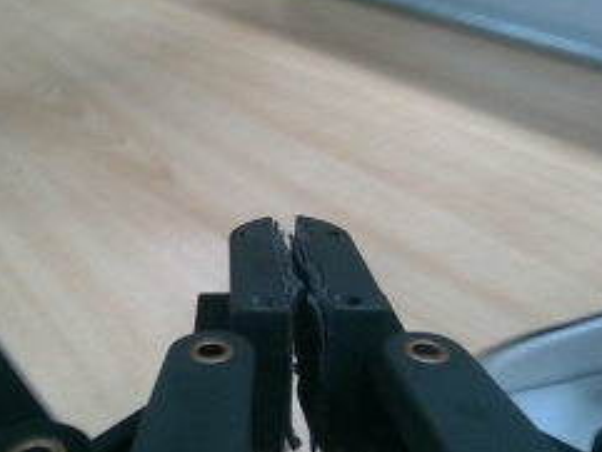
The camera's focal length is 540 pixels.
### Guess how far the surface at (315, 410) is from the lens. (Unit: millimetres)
83 millimetres

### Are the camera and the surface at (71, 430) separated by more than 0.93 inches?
yep

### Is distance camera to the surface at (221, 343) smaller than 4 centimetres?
nope

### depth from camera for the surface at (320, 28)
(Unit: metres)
0.33 metres

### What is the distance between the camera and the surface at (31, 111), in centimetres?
29 centimetres

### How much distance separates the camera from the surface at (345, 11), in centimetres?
34 centimetres

